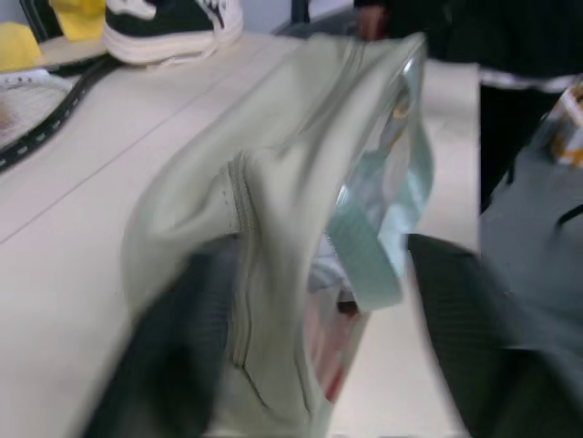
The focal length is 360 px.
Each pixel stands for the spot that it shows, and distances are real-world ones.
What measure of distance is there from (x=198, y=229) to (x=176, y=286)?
31 mm

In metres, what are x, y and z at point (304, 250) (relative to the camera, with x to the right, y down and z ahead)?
(0.003, 0.008, 0.101)

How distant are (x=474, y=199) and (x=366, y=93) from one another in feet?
0.807

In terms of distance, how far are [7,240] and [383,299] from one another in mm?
317

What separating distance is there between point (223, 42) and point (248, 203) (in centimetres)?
62.6

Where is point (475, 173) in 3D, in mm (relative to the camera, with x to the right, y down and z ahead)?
(199, -51, 389)

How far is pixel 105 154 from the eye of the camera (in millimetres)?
396

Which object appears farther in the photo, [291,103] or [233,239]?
[291,103]

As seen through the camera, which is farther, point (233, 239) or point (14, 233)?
point (14, 233)

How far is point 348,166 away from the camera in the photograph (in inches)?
4.89

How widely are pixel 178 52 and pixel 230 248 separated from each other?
1.912 feet

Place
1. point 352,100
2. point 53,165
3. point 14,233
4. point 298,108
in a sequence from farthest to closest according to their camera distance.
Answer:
point 53,165, point 14,233, point 298,108, point 352,100

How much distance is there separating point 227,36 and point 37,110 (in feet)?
1.111

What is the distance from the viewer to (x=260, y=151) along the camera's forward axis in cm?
11.8

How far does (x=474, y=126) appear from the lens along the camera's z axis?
0.479 metres

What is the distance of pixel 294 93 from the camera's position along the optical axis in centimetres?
19.5

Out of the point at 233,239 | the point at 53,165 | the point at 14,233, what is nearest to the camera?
the point at 233,239

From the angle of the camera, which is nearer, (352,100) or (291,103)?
(352,100)

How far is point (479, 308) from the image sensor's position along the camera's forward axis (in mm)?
68

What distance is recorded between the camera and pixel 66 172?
0.370 meters

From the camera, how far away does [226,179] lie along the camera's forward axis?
118 mm

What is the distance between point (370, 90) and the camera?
0.541 feet

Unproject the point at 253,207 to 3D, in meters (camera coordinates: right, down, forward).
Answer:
(-0.012, -0.004, 0.110)
